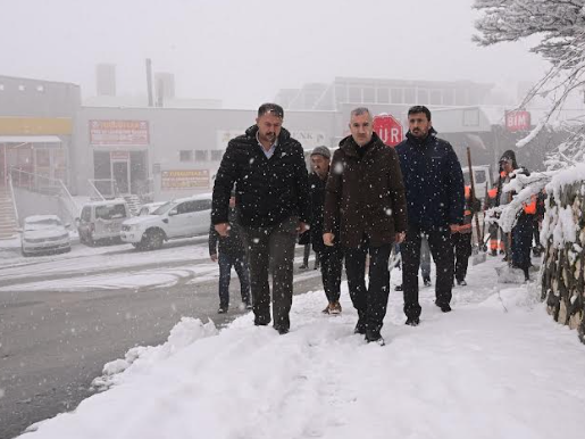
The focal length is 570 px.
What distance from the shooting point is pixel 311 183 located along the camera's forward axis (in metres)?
6.59

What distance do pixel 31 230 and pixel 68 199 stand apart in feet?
37.3

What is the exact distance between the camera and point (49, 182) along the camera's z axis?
36434mm

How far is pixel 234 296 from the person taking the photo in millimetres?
9043

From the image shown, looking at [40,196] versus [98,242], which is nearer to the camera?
[98,242]

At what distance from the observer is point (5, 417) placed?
416 cm

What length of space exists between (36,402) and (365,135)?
3.23 meters

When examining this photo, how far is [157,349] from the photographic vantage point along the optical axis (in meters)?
5.06

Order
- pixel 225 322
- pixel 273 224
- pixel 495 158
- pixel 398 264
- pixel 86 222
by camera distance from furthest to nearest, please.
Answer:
pixel 495 158, pixel 86 222, pixel 398 264, pixel 225 322, pixel 273 224

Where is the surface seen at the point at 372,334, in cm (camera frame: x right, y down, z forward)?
(62, 89, 441)

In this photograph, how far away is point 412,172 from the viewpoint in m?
5.21

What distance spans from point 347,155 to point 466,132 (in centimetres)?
3010

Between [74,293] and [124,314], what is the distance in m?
3.29

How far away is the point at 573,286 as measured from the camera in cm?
410

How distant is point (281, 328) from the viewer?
16.0ft

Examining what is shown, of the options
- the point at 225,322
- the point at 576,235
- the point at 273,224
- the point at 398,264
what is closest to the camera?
the point at 576,235

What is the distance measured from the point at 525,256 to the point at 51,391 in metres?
5.45

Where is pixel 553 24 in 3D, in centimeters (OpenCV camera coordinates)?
(460, -343, 961)

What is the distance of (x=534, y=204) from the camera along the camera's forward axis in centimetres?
753

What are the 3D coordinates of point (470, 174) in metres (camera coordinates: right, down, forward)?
(2.78, -0.70, 8.67)

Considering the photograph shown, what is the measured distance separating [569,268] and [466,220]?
3.19m

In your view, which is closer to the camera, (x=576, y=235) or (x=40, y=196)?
(x=576, y=235)
